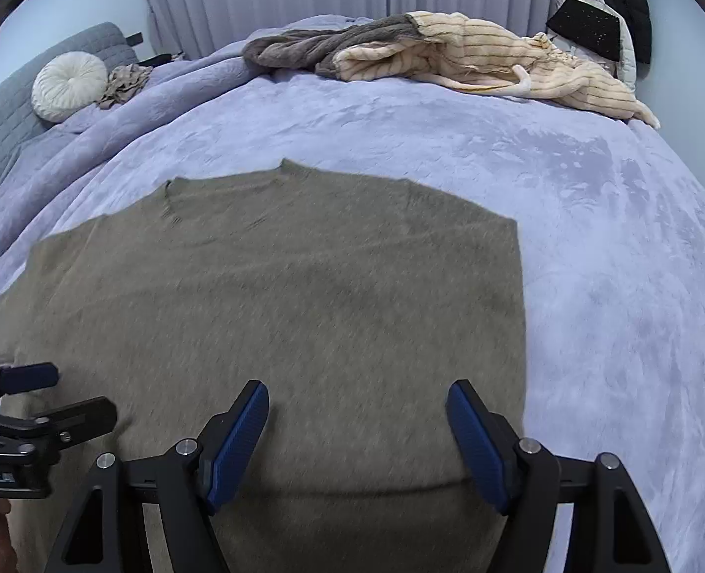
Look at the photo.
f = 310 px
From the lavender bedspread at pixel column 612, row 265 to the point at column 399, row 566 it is 0.234 m.
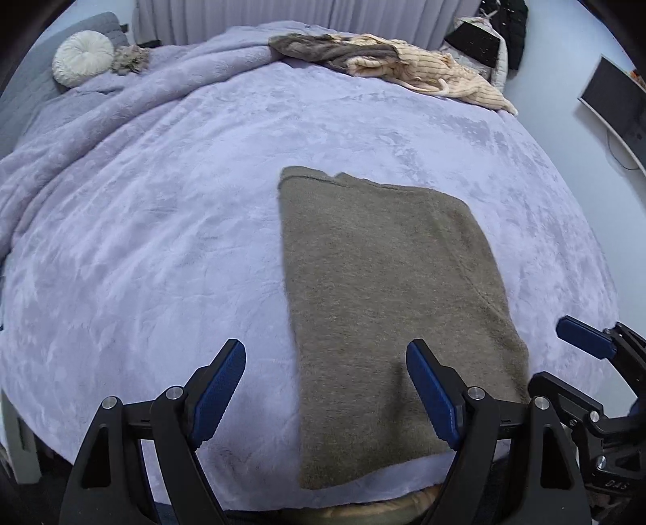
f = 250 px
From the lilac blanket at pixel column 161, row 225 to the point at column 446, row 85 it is 0.757 m.
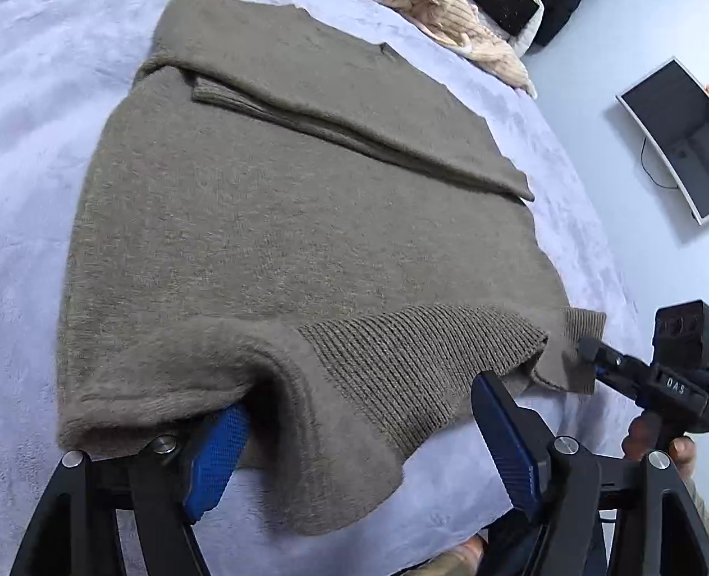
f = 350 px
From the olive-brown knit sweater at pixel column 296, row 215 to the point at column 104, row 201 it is 0.100 m.
